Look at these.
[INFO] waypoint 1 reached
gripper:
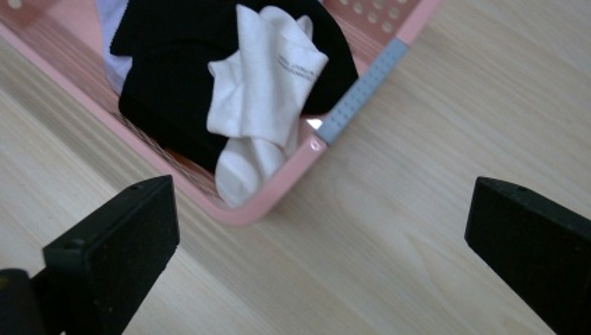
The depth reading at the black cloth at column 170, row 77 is 22 cm.
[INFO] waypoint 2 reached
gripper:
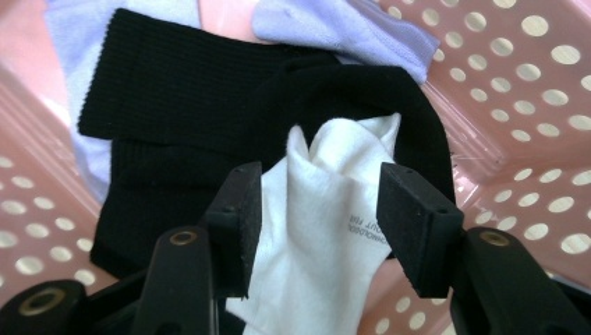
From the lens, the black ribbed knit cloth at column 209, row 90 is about 16 cm away.
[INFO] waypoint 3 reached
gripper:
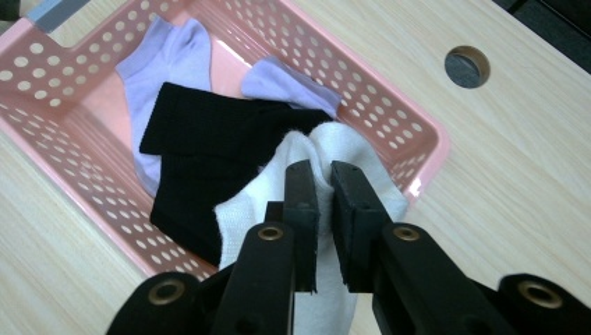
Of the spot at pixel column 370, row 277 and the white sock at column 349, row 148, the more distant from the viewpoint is the white sock at column 349, row 148.
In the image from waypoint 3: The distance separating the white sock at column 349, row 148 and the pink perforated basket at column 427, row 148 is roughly 14 cm.
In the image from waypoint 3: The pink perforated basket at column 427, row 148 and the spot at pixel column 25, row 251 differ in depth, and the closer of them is the pink perforated basket at column 427, row 148.
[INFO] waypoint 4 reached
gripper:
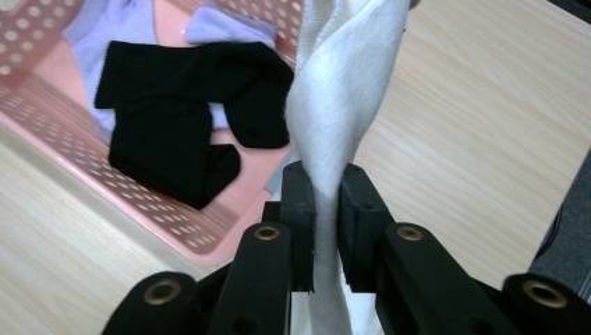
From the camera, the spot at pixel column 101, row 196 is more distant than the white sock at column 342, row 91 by 21 cm.
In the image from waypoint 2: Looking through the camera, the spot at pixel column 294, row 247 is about 13 cm away.
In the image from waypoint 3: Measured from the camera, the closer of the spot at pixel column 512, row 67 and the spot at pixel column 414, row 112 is the spot at pixel column 414, row 112.
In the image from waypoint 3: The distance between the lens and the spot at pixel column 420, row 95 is 31 cm.
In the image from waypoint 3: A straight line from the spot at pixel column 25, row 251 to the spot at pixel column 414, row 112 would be 35 cm long.
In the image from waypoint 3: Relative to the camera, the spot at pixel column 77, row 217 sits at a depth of 28 cm.
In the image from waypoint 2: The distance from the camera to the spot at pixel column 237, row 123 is 14 cm.
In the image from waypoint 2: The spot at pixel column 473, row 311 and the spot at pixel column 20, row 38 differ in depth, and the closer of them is the spot at pixel column 473, row 311.
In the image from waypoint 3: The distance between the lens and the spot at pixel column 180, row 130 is 28 cm.
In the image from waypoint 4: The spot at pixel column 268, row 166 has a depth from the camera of 29 cm.
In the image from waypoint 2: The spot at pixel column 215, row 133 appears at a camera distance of 14 cm.
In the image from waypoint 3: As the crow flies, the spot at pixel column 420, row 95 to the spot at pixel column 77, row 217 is 35 cm.
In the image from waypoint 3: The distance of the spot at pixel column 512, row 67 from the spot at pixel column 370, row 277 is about 34 cm.
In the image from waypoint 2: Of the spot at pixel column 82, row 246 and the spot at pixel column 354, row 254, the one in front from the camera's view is the spot at pixel column 354, row 254.
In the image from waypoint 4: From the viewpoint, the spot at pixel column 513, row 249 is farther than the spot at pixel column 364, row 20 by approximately 21 cm.
